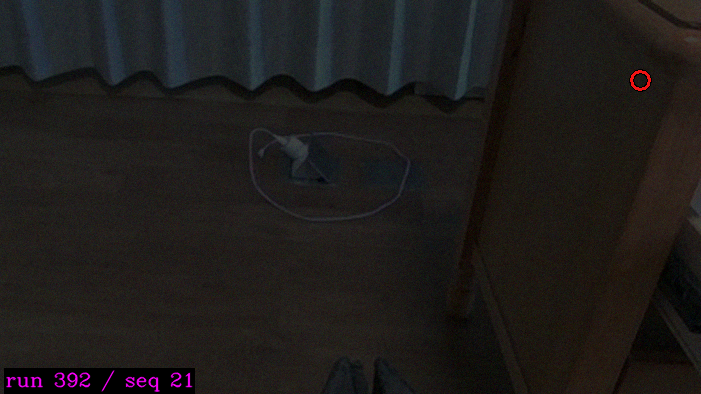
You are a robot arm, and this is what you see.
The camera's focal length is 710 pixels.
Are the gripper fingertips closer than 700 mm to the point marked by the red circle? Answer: yes
